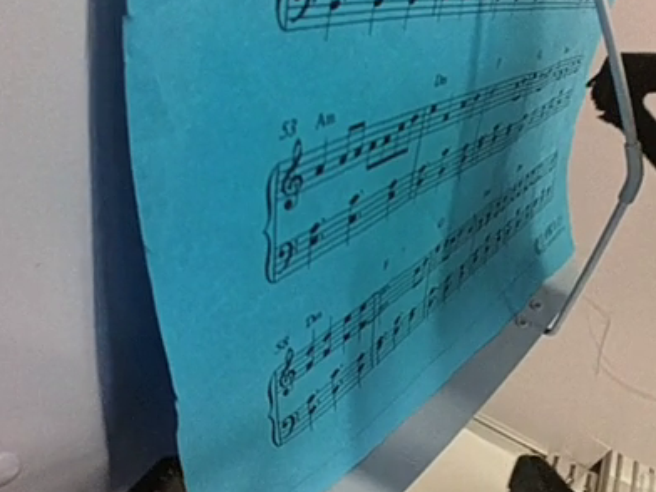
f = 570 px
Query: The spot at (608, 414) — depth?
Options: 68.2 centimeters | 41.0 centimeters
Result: 68.2 centimeters
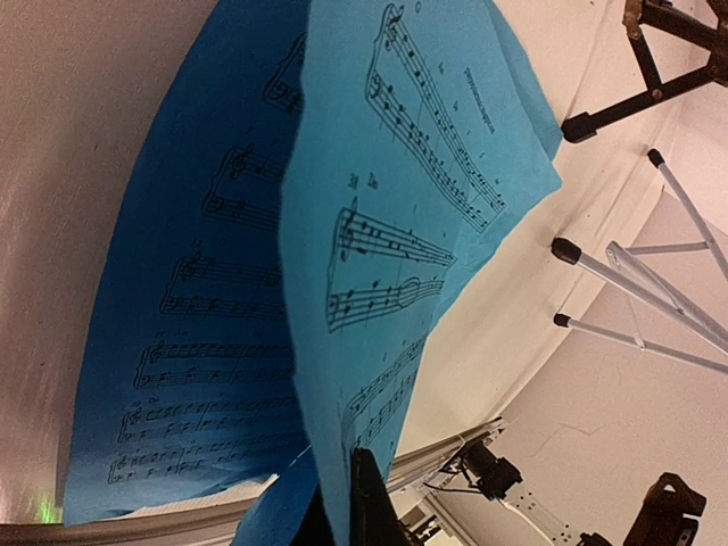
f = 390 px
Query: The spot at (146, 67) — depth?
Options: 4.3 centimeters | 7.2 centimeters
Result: 7.2 centimeters
